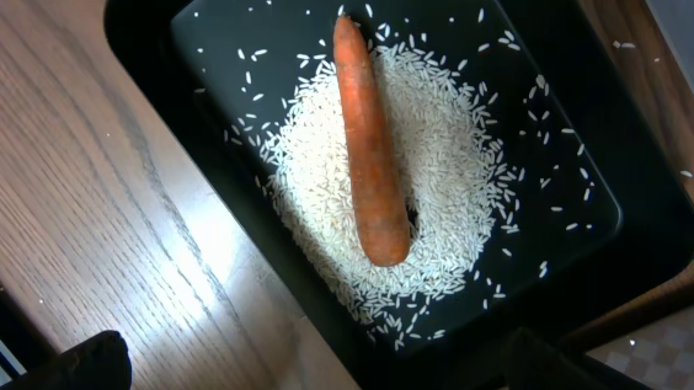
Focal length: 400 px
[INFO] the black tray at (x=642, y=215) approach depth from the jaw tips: 12.2cm
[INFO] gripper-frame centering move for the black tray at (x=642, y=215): right 18.0cm, then down 2.6cm
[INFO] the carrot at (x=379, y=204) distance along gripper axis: 12.0cm
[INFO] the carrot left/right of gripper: right
